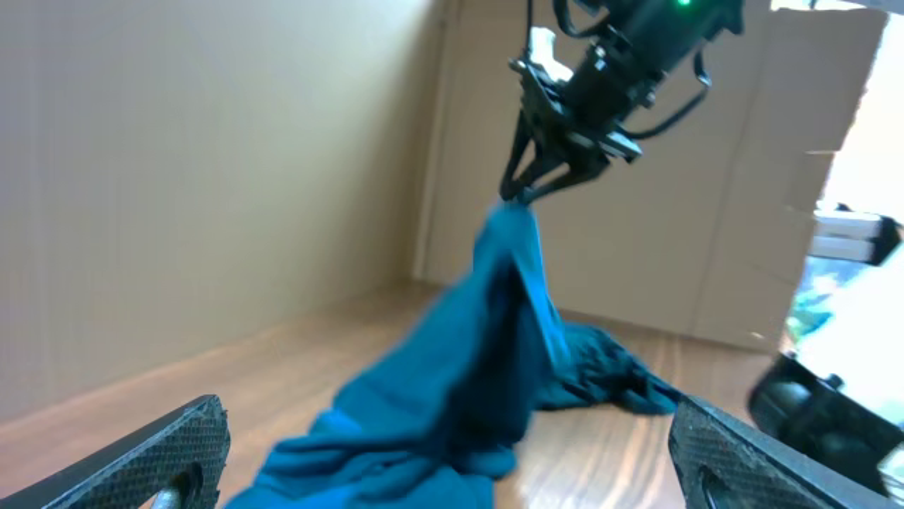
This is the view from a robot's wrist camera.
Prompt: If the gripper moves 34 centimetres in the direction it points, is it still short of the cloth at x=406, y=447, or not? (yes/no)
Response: No

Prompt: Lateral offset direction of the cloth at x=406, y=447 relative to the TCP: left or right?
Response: Left

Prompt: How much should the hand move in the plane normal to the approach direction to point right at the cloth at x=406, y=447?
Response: 4.0 centimetres left, 25.3 centimetres down

